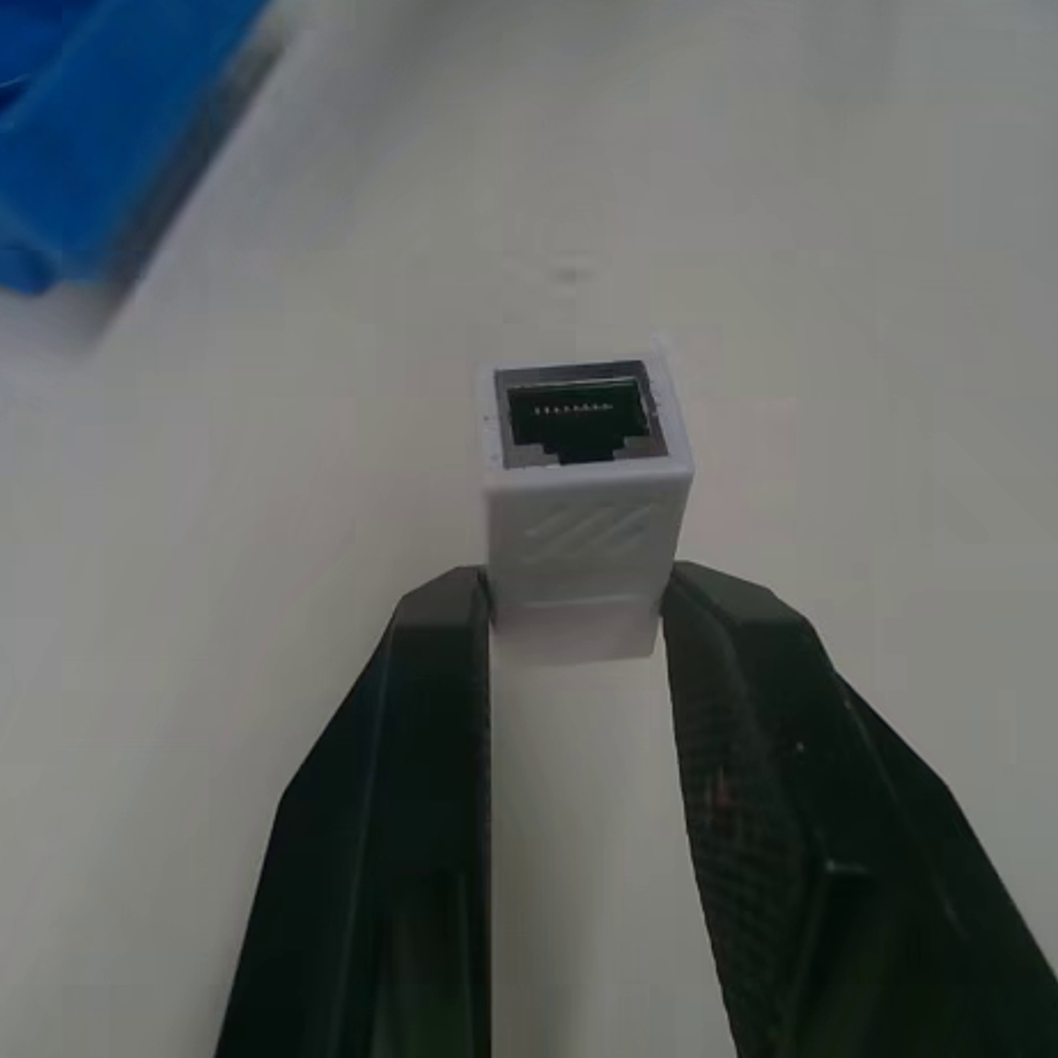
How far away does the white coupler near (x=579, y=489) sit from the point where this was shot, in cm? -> Roughly 8.3 cm from the viewpoint.
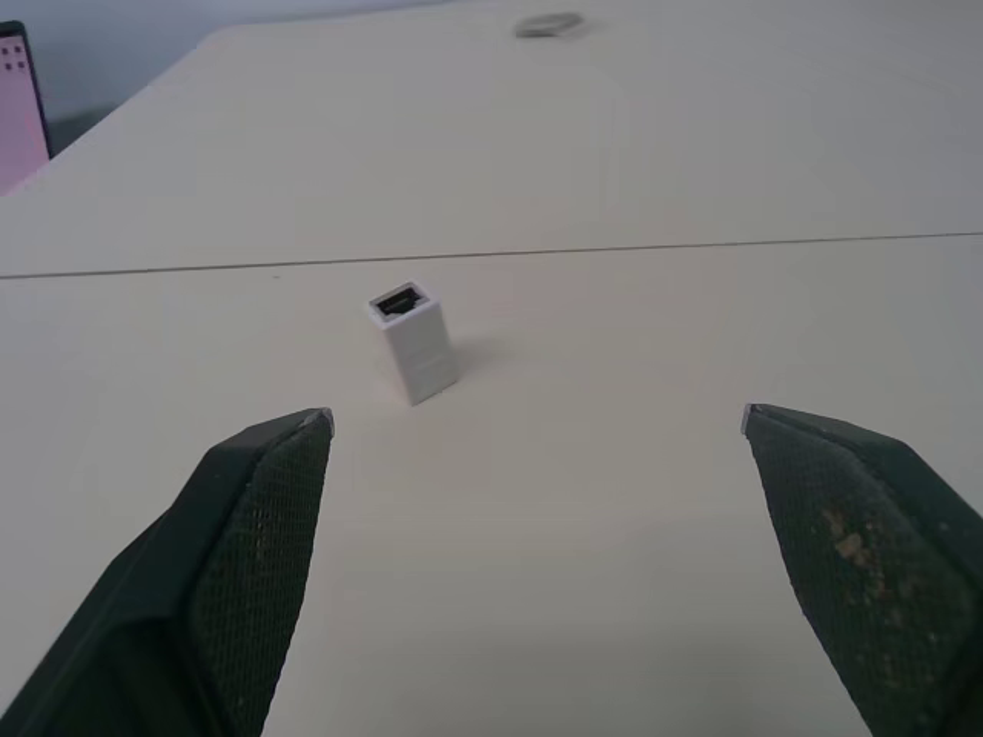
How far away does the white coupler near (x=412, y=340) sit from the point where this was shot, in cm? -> Roughly 19.3 cm from the viewpoint.
